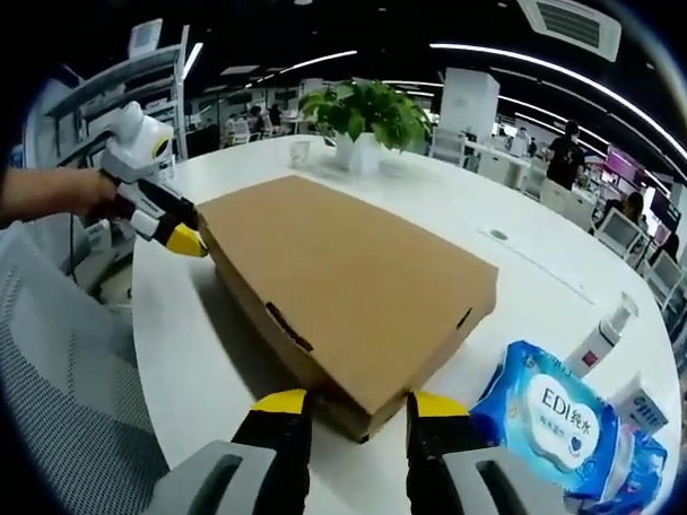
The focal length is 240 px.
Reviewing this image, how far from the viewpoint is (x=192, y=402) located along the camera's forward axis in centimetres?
14.8

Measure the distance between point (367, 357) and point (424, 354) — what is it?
26mm

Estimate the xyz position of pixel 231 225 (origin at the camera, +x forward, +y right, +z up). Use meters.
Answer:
(0.201, -0.102, 0.031)

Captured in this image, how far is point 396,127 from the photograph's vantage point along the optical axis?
0.577m

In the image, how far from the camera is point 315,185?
28.2 cm

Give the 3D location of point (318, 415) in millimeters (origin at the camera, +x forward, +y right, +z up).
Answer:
(154, -21, -119)

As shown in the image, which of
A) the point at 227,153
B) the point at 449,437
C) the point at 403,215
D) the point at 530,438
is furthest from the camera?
the point at 227,153

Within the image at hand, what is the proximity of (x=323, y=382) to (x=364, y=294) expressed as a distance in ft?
0.173

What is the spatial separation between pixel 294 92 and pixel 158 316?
6833mm

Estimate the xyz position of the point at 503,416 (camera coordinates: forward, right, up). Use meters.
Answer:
(0.110, 0.109, -0.107)

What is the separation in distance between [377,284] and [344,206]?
11.6cm

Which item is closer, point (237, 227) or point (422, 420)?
point (422, 420)

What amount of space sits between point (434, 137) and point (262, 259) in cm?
343.7

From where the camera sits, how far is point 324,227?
0.635ft

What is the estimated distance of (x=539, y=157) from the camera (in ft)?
13.719

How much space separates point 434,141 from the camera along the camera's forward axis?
9.461ft

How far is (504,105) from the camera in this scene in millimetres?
4127

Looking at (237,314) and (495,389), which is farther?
(237,314)

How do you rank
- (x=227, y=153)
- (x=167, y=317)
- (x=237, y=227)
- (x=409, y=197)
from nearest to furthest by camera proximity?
(x=237, y=227), (x=167, y=317), (x=409, y=197), (x=227, y=153)

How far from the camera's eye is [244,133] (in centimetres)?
422.0

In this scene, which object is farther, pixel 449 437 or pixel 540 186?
pixel 540 186

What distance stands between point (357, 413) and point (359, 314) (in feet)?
0.162

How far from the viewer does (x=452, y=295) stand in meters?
0.131
